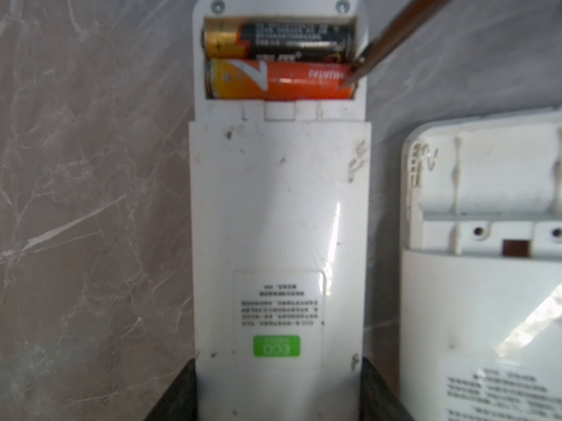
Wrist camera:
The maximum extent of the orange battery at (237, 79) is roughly four centimetres.
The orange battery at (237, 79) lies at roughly eight centimetres from the camera.
